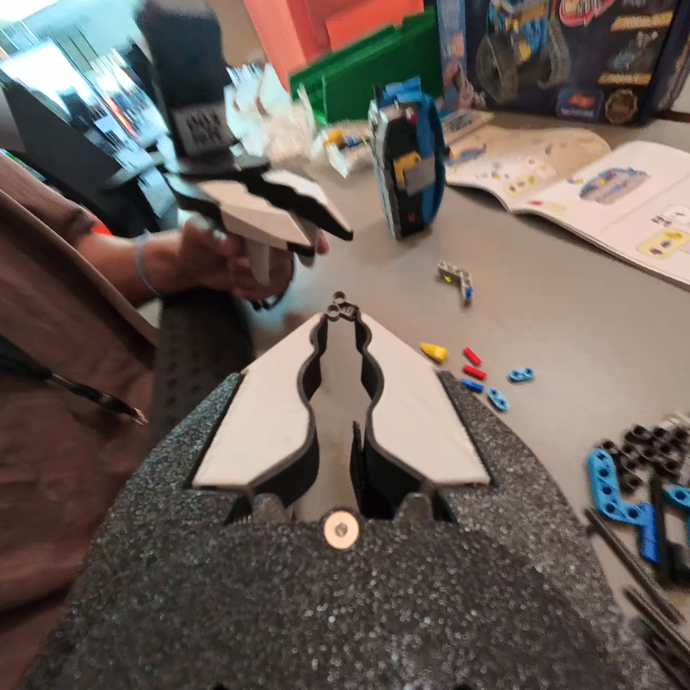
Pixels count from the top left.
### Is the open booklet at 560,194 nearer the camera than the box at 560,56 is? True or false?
true

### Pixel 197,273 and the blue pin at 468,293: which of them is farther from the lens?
pixel 197,273

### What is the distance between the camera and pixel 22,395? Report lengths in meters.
approx. 0.223 meters

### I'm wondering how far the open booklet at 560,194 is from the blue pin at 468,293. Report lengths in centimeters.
approx. 14.7 centimeters

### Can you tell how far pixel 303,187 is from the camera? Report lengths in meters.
approx. 0.195 meters

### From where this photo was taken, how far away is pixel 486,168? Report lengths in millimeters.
approx. 337 millimeters

